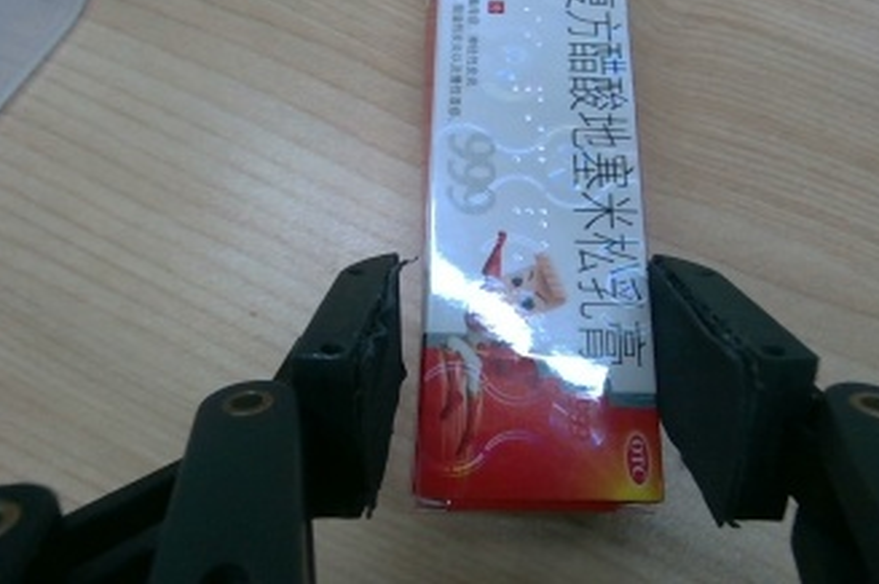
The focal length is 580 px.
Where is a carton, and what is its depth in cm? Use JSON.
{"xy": [539, 424], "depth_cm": 8.5}
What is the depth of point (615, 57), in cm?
10.1
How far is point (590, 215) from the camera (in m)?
0.093
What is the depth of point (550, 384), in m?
0.086
